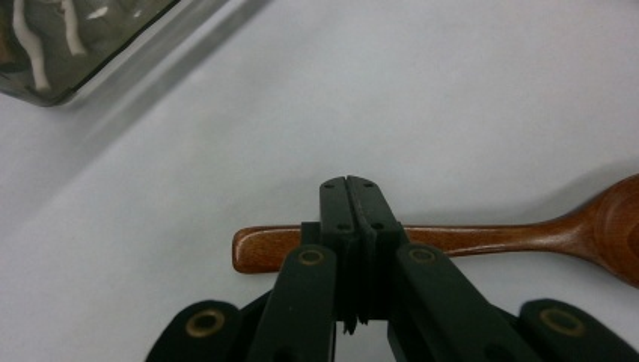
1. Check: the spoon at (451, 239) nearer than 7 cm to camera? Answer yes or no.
no
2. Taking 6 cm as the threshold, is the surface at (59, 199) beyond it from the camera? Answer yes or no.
yes
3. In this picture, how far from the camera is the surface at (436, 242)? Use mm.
approximately 98 mm
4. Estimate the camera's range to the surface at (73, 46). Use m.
approximately 0.108 m
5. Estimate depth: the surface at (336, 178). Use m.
approximately 0.119 m
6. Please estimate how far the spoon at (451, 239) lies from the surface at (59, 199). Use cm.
approximately 14.2 cm
